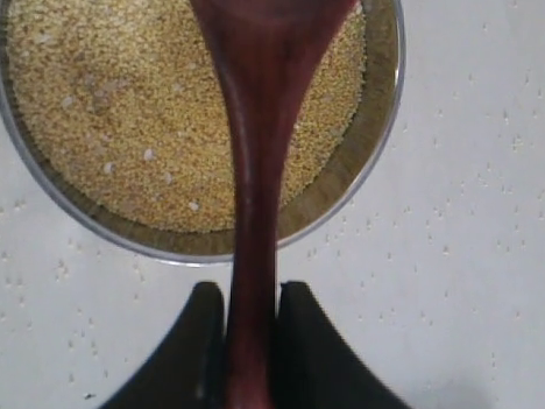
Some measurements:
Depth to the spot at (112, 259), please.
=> 9.5 inches.
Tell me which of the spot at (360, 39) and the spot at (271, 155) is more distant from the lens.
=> The spot at (360, 39).
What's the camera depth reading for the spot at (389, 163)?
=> 11.4 inches.
